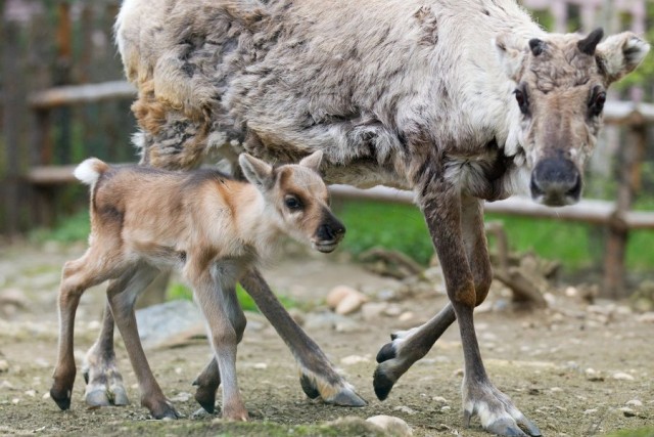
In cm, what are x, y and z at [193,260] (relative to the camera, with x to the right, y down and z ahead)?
(-66, 21, 1104)

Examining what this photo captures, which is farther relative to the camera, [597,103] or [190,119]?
[190,119]

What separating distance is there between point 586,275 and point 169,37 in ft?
34.7

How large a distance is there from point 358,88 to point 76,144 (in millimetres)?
19429

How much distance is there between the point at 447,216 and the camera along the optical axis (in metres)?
11.9

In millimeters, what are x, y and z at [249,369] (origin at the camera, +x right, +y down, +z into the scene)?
(-501, 981, 14516)

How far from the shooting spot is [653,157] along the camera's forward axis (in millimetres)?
26969

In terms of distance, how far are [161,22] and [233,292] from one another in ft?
10.3

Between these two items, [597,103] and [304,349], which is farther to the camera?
[304,349]

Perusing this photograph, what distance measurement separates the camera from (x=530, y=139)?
10594 millimetres

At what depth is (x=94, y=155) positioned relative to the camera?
31172 millimetres

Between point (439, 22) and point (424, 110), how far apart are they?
61 cm

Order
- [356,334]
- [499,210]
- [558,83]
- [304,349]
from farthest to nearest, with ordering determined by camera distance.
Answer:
[499,210] → [356,334] → [304,349] → [558,83]

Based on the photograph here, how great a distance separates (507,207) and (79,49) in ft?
32.5

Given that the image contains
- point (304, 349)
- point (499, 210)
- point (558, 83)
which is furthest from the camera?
point (499, 210)

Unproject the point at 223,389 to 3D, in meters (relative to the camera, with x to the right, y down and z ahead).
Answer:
(-0.50, 0.82, 10.75)

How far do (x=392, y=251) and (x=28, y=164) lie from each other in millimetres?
11766

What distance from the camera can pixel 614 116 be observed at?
72.8 ft

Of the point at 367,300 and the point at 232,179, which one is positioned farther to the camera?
the point at 367,300

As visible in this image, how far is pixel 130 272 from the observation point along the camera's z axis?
12.3 meters

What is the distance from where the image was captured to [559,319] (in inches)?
710

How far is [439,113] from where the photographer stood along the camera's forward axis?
12187 mm

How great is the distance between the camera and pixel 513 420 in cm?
1123
